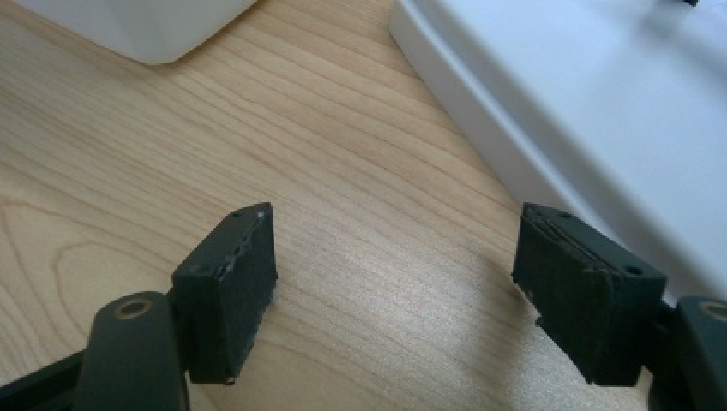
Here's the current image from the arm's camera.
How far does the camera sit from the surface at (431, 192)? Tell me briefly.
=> Along the camera's viewing axis, the surface at (431, 192) is 0.123 metres out.
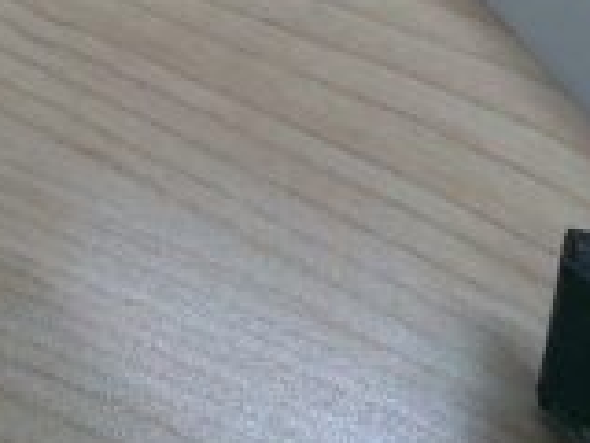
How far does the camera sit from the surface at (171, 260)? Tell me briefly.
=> Along the camera's viewing axis, the surface at (171, 260) is 0.111 metres out.
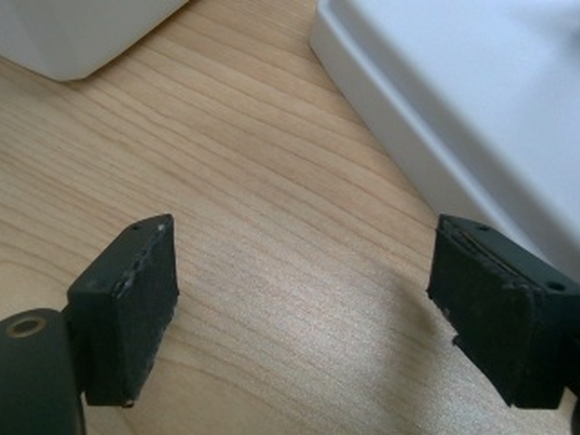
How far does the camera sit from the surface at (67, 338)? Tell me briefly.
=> Along the camera's viewing axis, the surface at (67, 338) is 0.060 metres out.
